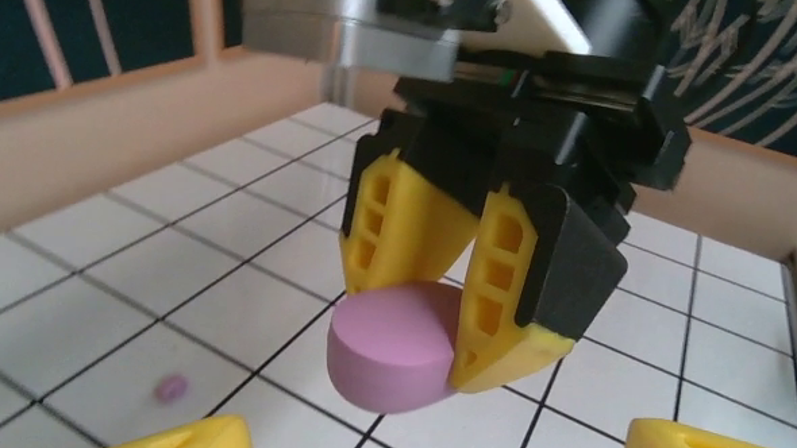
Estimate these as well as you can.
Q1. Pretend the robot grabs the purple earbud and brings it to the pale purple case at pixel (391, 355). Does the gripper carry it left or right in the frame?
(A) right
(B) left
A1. A

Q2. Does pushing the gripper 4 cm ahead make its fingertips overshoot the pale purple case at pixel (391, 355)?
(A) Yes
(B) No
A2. B

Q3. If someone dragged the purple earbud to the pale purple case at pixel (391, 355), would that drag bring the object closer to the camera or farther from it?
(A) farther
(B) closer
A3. B

